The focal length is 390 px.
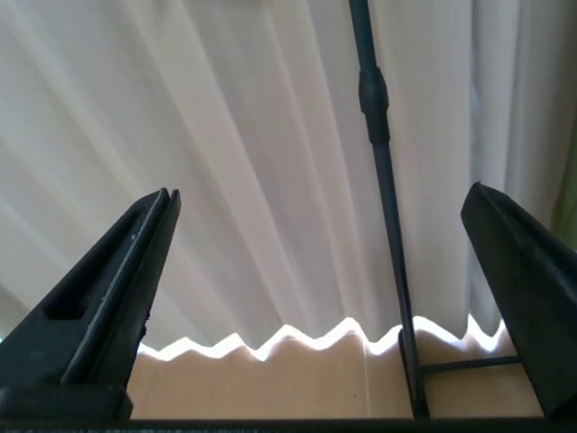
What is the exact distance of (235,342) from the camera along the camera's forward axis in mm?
1268

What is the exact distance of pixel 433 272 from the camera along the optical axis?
933 mm

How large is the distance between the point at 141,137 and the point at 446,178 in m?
0.596

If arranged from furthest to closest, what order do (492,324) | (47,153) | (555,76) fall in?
(492,324)
(47,153)
(555,76)

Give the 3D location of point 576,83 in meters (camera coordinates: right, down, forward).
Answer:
(0.447, -0.207, 0.605)

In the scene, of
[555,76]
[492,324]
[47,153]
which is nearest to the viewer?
[555,76]

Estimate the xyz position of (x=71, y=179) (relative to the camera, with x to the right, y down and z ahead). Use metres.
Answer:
(-0.473, -0.079, 0.848)

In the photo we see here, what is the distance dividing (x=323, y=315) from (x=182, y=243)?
45.1cm

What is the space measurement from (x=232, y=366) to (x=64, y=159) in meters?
0.812

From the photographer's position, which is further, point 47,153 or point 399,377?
point 399,377

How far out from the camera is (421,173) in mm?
757

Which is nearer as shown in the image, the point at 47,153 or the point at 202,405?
the point at 47,153

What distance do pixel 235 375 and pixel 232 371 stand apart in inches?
0.86

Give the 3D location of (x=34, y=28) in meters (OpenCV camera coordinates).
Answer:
(-0.422, -0.312, 0.645)

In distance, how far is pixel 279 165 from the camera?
78.8 centimetres

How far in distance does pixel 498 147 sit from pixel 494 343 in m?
0.628

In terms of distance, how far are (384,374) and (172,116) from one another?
2.877 ft

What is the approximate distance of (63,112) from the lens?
0.743 metres

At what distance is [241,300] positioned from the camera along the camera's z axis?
1118 mm

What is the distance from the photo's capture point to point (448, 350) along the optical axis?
3.576ft

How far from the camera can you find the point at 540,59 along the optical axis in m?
0.595

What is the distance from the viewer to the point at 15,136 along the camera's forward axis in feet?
2.577

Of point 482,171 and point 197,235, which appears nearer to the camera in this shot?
point 482,171
